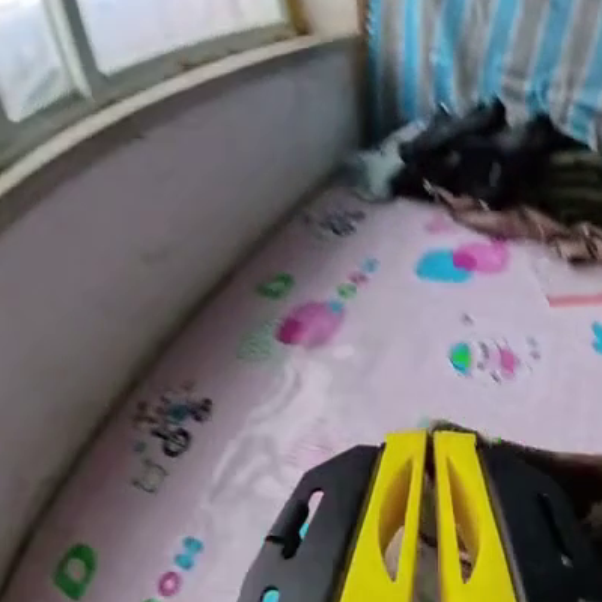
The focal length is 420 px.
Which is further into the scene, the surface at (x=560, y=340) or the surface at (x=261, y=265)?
surface at (x=261, y=265)
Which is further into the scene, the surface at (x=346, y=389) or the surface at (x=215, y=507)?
surface at (x=346, y=389)
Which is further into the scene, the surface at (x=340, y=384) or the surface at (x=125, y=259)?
surface at (x=125, y=259)
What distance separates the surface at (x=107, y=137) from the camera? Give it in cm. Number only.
92.6
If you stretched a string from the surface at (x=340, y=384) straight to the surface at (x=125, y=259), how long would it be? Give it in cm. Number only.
60.8
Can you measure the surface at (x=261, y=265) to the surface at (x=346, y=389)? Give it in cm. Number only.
60.9
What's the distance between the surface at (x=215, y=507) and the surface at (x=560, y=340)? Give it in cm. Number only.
82.9
